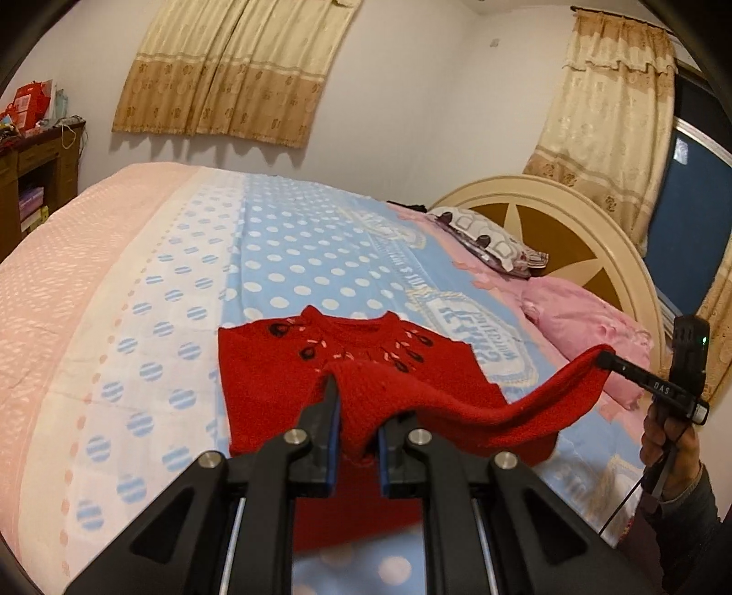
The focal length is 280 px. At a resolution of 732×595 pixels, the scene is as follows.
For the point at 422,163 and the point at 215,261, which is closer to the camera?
the point at 215,261

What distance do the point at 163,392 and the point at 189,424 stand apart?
5.0 centimetres

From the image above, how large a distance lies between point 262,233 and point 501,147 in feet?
5.234

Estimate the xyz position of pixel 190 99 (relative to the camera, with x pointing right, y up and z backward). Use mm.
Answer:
(-1110, 1410, -1189)

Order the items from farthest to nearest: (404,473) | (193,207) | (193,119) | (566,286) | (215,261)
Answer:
(193,119)
(566,286)
(193,207)
(215,261)
(404,473)

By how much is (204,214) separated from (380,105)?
6.126ft

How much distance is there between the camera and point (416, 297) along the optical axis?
61.5 centimetres

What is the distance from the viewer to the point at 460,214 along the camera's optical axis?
1.289 meters

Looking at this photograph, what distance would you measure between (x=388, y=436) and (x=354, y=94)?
2.273 meters

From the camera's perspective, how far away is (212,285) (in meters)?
0.404

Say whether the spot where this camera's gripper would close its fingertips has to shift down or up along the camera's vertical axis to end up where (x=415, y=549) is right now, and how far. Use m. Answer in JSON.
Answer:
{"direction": "down", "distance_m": 0.186}

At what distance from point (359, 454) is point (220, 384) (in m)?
0.251

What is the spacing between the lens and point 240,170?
1.738m

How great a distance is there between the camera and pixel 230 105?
4.353 feet

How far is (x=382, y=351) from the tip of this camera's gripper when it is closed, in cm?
29.3

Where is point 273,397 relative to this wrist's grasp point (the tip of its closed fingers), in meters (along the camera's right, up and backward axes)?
(-0.089, -0.055, -0.146)

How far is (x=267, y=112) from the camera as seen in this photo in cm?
149.0

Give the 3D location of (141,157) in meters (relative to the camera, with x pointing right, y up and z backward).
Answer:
(-1.570, 1.125, -1.328)

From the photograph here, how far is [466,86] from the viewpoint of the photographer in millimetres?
1537

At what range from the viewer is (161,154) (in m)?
1.396

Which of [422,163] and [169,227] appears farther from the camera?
[422,163]

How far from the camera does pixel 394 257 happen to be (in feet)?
2.457

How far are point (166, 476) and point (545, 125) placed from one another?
1.914 m

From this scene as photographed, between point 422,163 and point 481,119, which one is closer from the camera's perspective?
point 481,119

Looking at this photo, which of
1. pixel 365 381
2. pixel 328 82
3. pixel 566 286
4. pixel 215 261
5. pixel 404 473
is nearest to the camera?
pixel 404 473

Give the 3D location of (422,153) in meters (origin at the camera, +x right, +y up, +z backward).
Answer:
(0.552, 1.358, -2.061)

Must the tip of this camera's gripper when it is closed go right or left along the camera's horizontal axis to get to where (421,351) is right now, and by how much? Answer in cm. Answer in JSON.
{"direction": "right", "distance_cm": 10.4}
